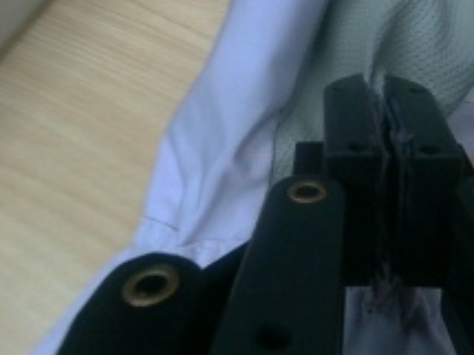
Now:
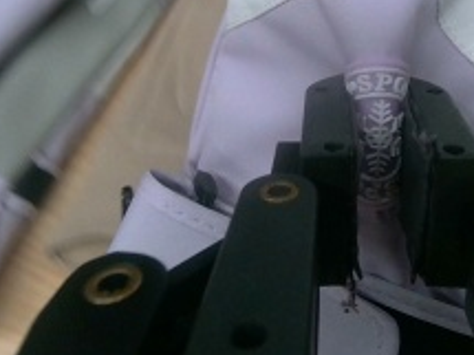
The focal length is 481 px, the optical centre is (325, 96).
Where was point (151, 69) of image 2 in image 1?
out of view
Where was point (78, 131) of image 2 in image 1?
out of view
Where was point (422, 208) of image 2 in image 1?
on the gripper
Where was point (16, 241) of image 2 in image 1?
out of view
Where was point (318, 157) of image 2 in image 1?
on the gripper
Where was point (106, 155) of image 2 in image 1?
out of view
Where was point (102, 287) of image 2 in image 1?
on the gripper
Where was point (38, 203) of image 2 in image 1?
out of view
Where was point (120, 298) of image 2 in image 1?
on the gripper
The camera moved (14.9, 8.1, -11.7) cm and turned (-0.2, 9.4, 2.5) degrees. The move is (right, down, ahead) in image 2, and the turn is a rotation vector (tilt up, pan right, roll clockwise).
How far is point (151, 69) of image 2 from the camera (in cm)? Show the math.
In image 1: out of view, so can't triangulate
Depth by eye ≈ 26.4 cm
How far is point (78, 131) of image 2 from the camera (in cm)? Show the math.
In image 1: out of view, so can't triangulate
Depth by eye ≈ 23.5 cm
